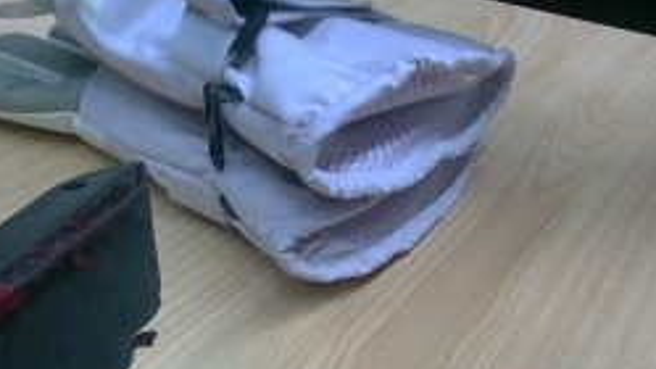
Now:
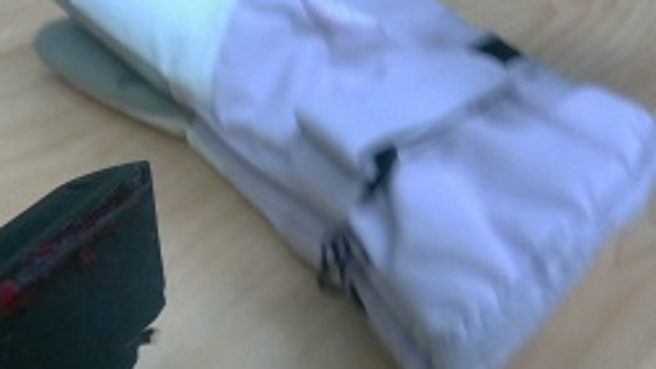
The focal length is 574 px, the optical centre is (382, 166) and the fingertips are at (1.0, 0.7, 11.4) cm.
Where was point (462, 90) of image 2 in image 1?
[328, 0]
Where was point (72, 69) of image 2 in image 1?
out of view
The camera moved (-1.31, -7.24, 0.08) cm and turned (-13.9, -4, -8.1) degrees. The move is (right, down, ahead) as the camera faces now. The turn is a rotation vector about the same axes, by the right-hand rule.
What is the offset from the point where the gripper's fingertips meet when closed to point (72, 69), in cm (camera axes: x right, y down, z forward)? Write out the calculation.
Same point in image 1: out of view, so can't triangulate
Estimated depth ≈ 24.1 cm
Right of the camera = (x - centre x) × depth / focal length = (72 - 382) × 24.1 / 574 = -13.0 cm
Down from the camera = (y - centre y) × depth / focal length = (69 - 166) × 24.1 / 574 = -4.1 cm
From the fingertips = (right, down, depth) - fingertips = (-13.0, -4.1, 24.1) - (1.0, 0.7, 11.4) = (-14.0, -4.8, 12.7) cm
Is that point where the fingertips would close? no
